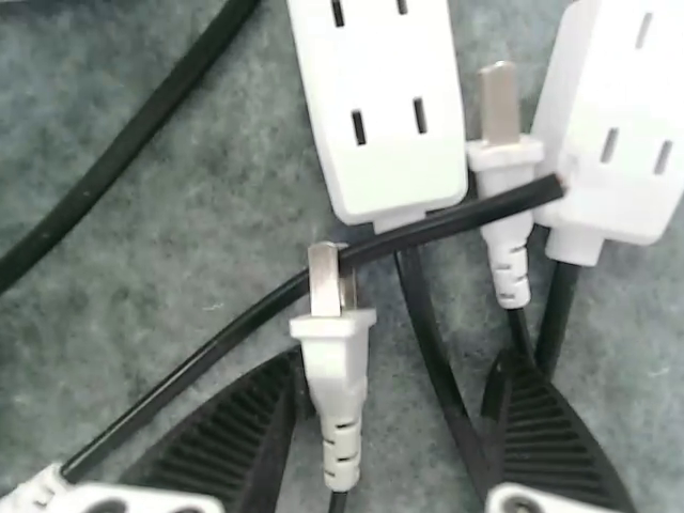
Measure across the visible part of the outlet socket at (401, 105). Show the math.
Real size ≈ 3.0 cm
Opposite edges: (310, 120), (461, 96)
Size in the image = sqrt((461 - 310)^2 + (120 - 96)^2) = 153 px
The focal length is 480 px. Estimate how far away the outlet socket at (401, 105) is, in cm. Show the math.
Depth = focal length * real size / size in the image = 480 * 3.0 / 153 = 9.4 cm
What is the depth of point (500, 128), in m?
0.099
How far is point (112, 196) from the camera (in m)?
0.111
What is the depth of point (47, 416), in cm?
11.8
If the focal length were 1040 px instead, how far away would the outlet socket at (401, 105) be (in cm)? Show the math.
Depth = focal length * real size / size in the image = 1040 * 3.0 / 153 = 20.4 cm
